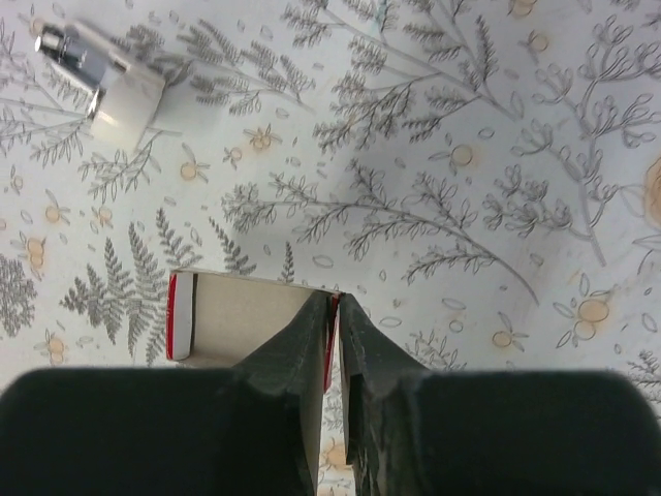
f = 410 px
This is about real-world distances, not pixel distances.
The estimated distance from the spot at pixel (278, 270) to the spot at pixel (308, 49) is 106 millimeters.
From the lens, the spot at pixel (417, 146) is about 185 millimeters away.
Seen from the camera, the spot at pixel (604, 355) lies at a depth of 188 millimeters.
